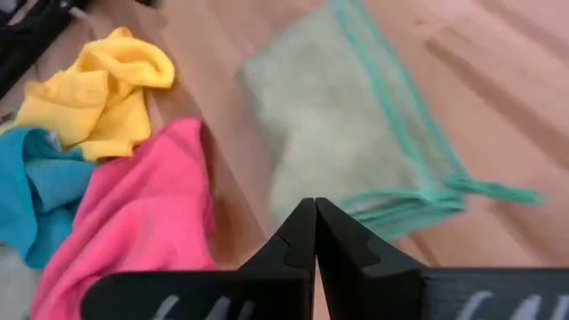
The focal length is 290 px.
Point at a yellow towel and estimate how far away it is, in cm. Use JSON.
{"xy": [85, 105], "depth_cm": 30.1}
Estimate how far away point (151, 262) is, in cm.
21.9
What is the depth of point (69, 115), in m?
0.30
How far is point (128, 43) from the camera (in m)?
0.31
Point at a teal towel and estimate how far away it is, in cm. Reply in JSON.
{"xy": [46, 172], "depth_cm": 27.8}
